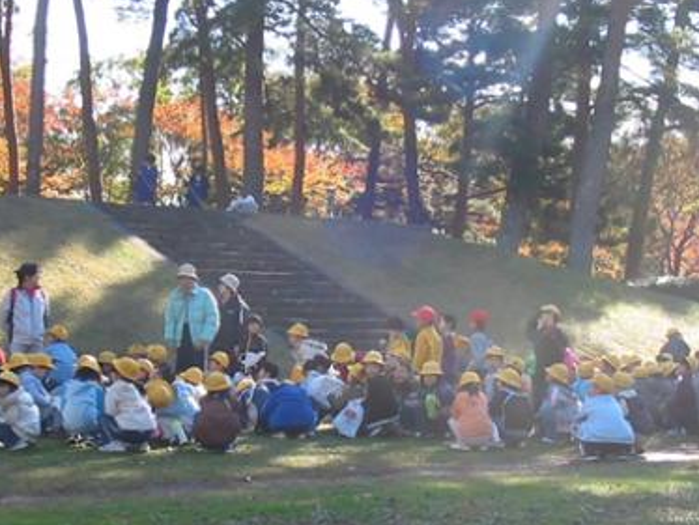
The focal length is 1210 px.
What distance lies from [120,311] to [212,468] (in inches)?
333

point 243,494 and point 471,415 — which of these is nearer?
point 243,494

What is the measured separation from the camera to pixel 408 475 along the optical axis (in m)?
11.3

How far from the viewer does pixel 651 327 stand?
79.8ft

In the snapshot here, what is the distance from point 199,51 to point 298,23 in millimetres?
3476

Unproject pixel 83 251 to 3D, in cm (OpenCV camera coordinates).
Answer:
(-474, -20, 2135)

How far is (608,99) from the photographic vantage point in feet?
87.6

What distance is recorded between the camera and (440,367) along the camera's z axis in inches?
574

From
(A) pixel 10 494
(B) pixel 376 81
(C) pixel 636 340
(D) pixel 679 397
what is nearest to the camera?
(A) pixel 10 494

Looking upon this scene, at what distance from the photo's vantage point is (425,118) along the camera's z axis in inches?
1222

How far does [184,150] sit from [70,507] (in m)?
41.9

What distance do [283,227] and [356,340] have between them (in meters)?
6.29

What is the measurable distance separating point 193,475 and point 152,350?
4187 mm

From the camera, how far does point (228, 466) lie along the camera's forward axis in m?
11.2

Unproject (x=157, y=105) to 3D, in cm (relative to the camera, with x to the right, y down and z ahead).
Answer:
(-777, -635, 4902)

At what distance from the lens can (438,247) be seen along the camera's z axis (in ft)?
88.6

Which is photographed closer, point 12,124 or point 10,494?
point 10,494

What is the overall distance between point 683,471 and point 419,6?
20443 millimetres

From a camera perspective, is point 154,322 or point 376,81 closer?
point 154,322

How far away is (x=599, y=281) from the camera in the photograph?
89.0ft

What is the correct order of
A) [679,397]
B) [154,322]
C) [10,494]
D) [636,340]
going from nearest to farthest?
1. [10,494]
2. [679,397]
3. [154,322]
4. [636,340]

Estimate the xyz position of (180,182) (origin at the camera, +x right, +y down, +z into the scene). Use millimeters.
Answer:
(-6903, -3272, 49227)

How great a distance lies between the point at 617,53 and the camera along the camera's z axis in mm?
26692
